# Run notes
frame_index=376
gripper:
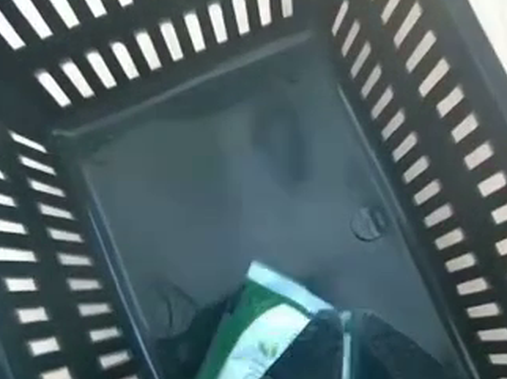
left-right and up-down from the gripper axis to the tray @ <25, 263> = Left by 0.069 m and up by 0.017 m
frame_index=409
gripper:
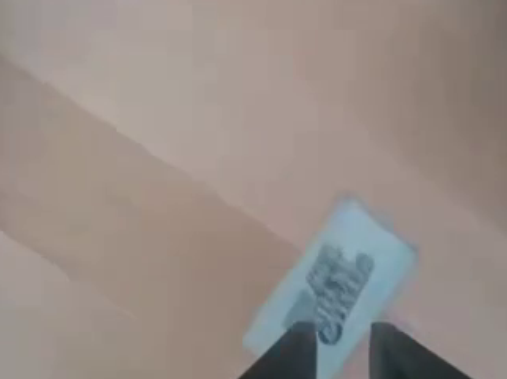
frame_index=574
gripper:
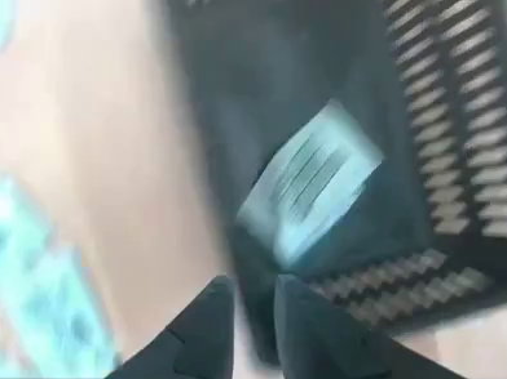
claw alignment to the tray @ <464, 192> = Right by 0.096 m and up by 0.012 m
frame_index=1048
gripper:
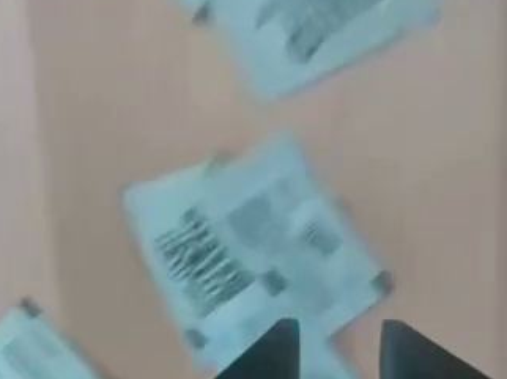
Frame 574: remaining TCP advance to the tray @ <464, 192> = 0.069 m
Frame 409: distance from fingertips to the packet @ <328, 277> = 0.073 m
